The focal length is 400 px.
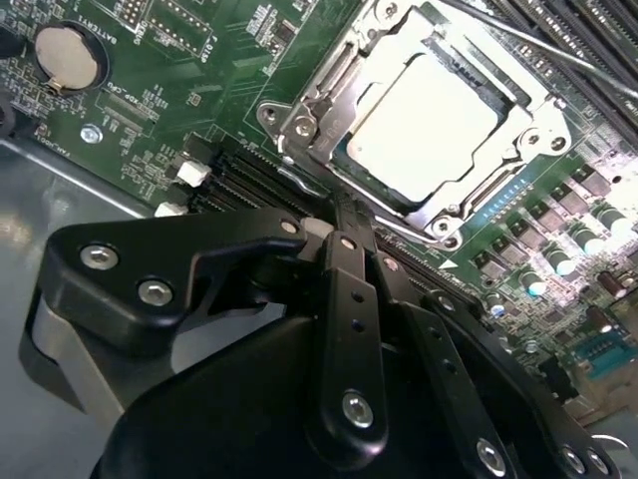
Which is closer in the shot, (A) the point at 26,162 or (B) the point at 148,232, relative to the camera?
(B) the point at 148,232

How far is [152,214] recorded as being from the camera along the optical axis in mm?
168

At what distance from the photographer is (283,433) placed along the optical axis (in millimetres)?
61

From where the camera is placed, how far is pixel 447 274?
18.4cm

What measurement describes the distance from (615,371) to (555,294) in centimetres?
5.4

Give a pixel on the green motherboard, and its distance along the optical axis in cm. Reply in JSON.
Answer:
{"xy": [190, 90], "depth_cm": 14.2}

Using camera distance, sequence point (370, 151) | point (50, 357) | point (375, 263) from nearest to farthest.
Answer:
point (50, 357)
point (375, 263)
point (370, 151)

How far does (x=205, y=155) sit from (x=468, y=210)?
104 millimetres

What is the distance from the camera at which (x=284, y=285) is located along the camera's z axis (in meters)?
0.111

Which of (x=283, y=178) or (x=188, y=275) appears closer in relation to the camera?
(x=188, y=275)

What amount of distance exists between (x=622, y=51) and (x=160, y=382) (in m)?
0.166

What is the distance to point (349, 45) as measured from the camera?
127mm

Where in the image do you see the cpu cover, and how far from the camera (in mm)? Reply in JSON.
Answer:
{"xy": [329, 90], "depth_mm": 135}

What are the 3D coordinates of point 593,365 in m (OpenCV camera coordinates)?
(0.144, 0.066, 0.203)

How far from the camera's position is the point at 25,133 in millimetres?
149

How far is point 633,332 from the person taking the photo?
6.97 inches

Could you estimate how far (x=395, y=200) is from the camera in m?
0.160

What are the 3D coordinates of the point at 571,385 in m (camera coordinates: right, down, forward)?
(0.128, 0.074, 0.196)

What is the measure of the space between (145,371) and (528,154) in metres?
0.144
